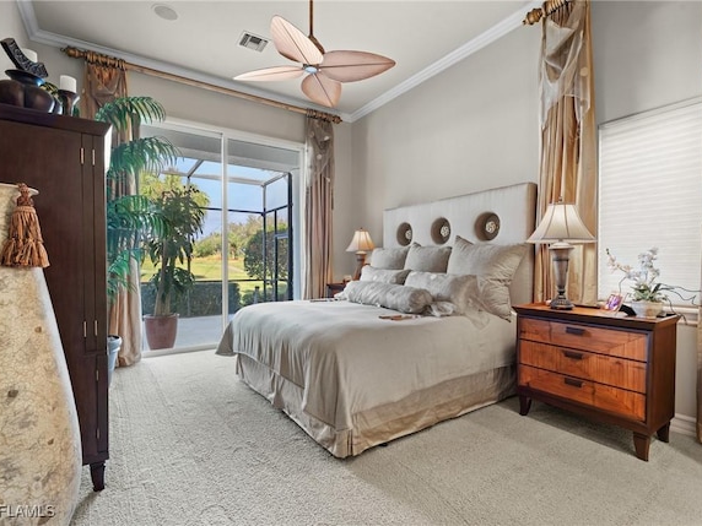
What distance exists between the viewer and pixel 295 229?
5.14 metres

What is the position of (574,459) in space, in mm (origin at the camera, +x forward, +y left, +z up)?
(1900, -1181, -1034)

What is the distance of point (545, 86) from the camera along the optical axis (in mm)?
2777

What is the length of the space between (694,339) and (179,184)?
189 inches

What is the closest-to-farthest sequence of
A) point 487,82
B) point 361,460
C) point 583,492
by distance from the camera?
point 583,492 < point 361,460 < point 487,82

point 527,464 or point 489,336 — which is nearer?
point 527,464

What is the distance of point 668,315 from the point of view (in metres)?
2.05

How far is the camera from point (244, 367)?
3070mm

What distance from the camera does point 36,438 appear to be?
126 cm

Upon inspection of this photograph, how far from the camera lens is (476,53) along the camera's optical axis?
3.50 m

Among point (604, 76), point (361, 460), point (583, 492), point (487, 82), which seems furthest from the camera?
point (487, 82)

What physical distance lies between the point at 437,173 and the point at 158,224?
2.77m

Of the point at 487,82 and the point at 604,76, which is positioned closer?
the point at 604,76

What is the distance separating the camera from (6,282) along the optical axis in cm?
128

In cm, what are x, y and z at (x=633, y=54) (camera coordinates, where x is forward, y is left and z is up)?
(240, -189, 139)

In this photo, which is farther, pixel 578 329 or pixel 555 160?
pixel 555 160

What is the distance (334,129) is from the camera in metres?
5.26

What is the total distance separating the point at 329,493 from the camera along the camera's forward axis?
1.67 meters

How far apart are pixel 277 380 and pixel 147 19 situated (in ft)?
10.7

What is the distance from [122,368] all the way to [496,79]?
176 inches

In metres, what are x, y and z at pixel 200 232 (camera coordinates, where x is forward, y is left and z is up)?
(4.38, 1.76, 0.36)

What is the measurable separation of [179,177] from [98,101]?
1003 mm

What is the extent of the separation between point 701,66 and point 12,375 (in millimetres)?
3646
